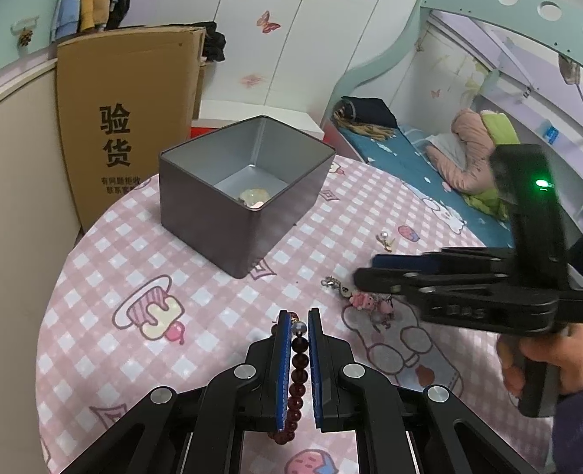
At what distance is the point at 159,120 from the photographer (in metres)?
0.69

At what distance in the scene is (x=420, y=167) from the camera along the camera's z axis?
135.4 cm

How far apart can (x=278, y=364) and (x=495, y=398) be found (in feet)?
0.83

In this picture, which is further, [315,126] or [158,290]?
[315,126]

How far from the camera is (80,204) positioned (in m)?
0.78

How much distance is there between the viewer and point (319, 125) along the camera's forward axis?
1.60 m

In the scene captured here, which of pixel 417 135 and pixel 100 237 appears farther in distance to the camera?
pixel 417 135

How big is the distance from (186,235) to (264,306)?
8.3cm

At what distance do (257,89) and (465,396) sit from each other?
1.56 metres

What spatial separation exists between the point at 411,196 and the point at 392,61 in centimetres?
143.8

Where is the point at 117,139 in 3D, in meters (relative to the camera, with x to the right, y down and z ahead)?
(-0.545, -0.317, 0.675)

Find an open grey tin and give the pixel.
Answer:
[240, 193]

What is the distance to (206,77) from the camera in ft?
3.97

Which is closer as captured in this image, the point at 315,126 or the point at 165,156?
the point at 165,156

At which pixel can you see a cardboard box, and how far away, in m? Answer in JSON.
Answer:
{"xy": [128, 110], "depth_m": 0.623}

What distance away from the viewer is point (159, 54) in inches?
20.81

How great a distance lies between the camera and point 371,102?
1360 mm

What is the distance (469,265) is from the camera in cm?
17.7

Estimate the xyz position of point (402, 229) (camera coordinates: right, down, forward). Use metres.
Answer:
(0.137, -0.010, 0.314)

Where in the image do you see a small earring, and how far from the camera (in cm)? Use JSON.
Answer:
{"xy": [384, 238], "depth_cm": 28.6}

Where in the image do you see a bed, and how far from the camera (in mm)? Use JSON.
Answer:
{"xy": [432, 176], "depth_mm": 1332}
